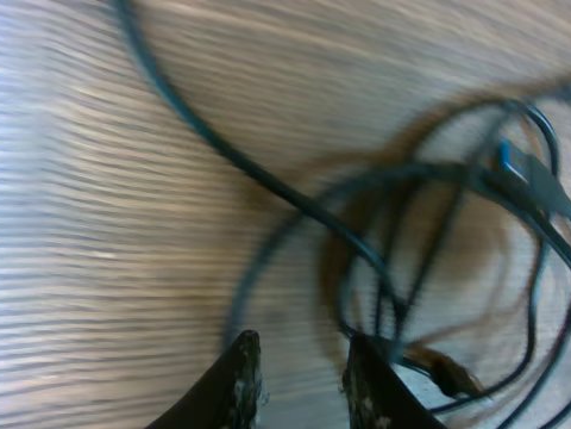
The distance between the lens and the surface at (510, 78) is 129mm.
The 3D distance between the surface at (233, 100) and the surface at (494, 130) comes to 94mm.
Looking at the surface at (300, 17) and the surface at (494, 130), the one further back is the surface at (494, 130).
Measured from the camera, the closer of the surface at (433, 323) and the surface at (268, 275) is the surface at (268, 275).
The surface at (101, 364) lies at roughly 100mm from the camera.
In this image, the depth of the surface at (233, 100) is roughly 96mm.
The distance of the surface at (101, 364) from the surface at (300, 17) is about 101mm.
